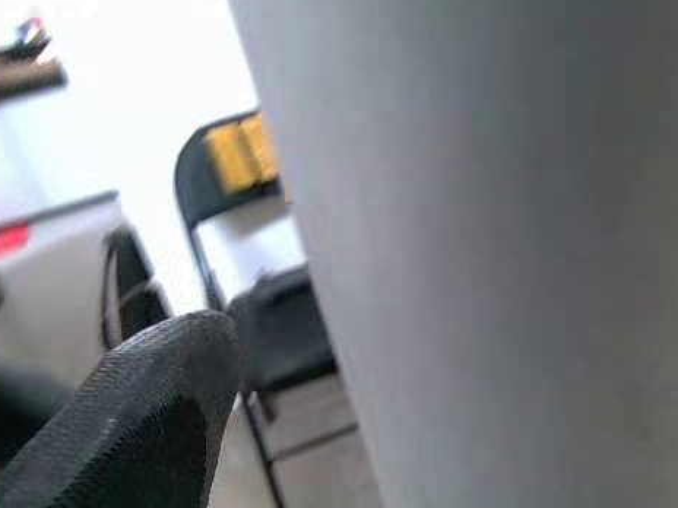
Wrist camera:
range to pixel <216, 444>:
0.09 meters.
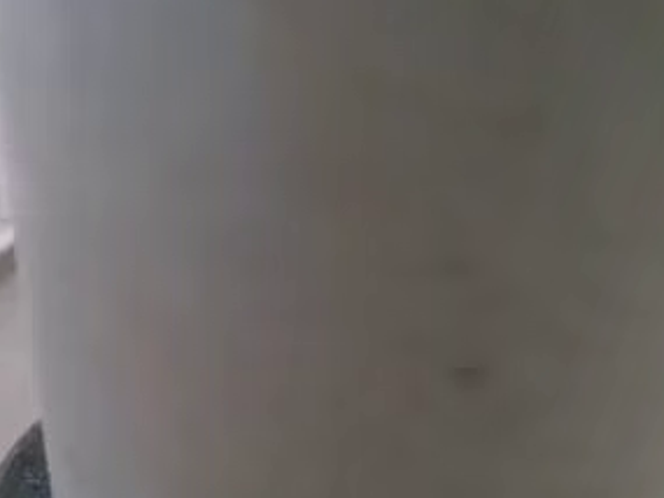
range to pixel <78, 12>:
0.05 meters.
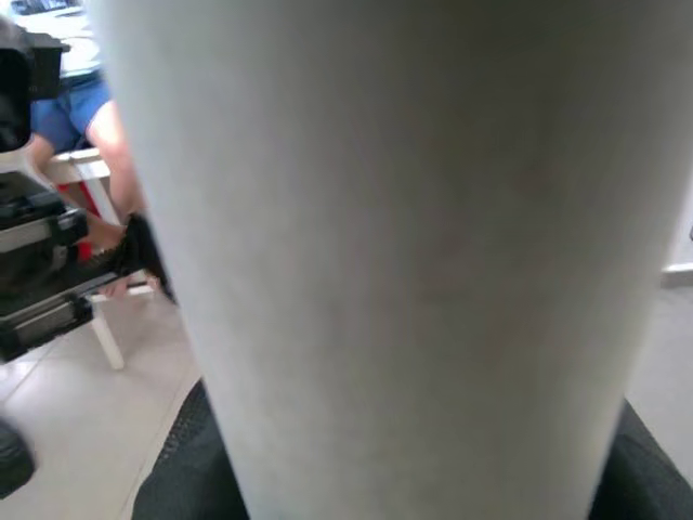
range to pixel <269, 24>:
0.04 meters.
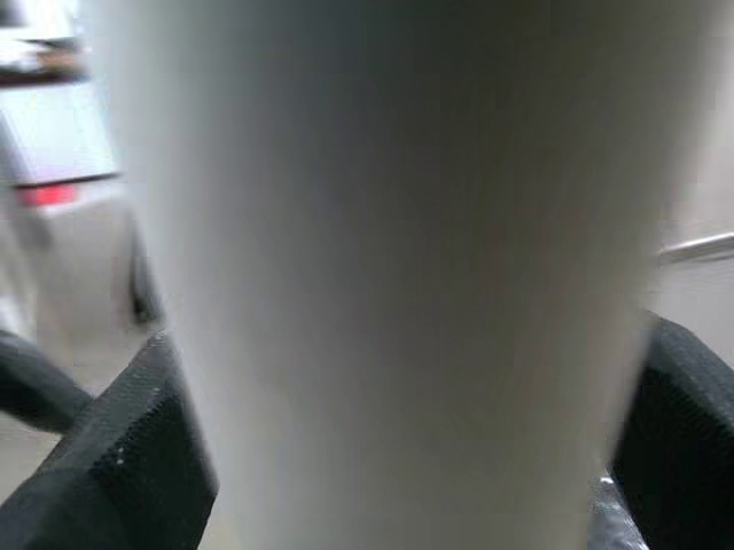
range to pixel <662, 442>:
0.07 meters.
